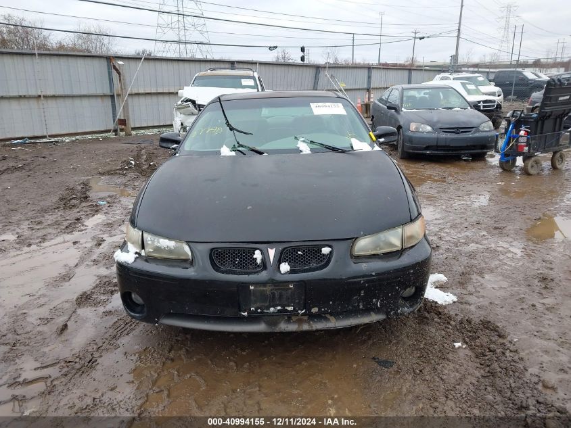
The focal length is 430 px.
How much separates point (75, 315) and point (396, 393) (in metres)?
2.35

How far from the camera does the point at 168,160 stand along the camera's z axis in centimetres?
353

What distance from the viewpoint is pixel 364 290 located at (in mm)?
2356

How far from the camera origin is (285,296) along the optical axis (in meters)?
2.29

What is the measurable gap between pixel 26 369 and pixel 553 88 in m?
7.97

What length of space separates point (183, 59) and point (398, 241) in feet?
50.0

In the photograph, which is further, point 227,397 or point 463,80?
point 463,80

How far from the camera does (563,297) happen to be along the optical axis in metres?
3.32

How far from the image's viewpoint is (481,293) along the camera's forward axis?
342cm

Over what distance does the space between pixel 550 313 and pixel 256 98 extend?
10.2 ft

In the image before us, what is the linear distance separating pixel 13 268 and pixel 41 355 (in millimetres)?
1722

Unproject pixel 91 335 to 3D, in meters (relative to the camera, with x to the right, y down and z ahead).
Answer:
(-1.33, 0.83, 2.91)

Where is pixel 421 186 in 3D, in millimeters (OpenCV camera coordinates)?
(2258, -448, 7057)

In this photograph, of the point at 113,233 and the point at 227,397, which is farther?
the point at 113,233

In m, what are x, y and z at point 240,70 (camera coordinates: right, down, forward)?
(-1.36, -4.32, 12.83)

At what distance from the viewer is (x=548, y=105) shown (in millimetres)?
7078

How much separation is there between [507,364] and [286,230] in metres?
1.53

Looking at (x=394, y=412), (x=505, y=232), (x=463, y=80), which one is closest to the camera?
(x=394, y=412)

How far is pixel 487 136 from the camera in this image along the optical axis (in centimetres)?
850

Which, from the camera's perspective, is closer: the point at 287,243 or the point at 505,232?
the point at 287,243

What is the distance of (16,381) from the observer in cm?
244

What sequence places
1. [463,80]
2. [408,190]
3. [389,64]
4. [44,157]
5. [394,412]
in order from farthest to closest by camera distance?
[389,64] → [463,80] → [44,157] → [408,190] → [394,412]

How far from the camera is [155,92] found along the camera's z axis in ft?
49.5
